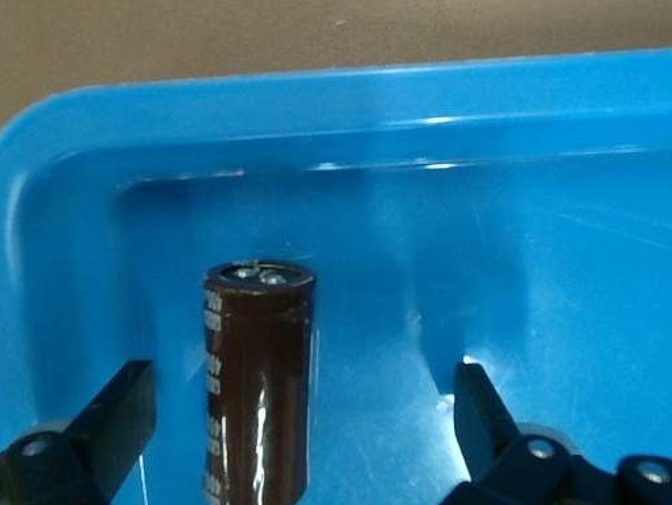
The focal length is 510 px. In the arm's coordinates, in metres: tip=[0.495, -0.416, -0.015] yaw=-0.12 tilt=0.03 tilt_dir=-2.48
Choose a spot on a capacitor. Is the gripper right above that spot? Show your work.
Capacitor: pixel (255, 384)
Going straight down, the gripper lands at: (304, 391)
Error right in the picture ≈ -0.009 m
Error up in the picture ≈ 0.020 m
Picture right, in the arm's axes = (cos(yaw), sin(yaw)) = (cos(-0.12), sin(-0.12)) = (0.993, -0.120)
Picture up, in the arm's axes = (-sin(yaw), cos(yaw)) = (0.120, 0.993)
Move = error right · picture right + error up · picture up = -0.009 · (0.993, -0.120) + 0.020 · (0.120, 0.993) = (-0.007, 0.021) m
Goal = tip + move = (0.495, -0.416) + (-0.007, 0.021) = (0.488, -0.395) m
Length of the move = √((-0.007)² + 0.021²) = 0.022 m
Lined up (within 0.02 m)? 0.022 ≥ 0.02, so no
